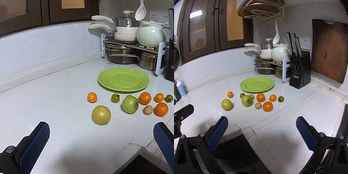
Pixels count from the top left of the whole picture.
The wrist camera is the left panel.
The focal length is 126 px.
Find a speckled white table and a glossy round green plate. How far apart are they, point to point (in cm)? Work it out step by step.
Speckled white table: at (54, 103), depth ~ 41.1 cm
Glossy round green plate: at (123, 80), depth ~ 54.0 cm
Offset in the image plane ~ 27.3 cm
Depth offset = 54.0 - 41.1 = 12.9 cm
Straight-line distance = sqrt(offset in the image plane**2 + depth offset**2) = sqrt(27.3**2 + 12.9**2) = 30.2 cm
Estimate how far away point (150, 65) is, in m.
0.629
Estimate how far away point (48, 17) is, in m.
0.569
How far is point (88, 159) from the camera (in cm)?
23.8
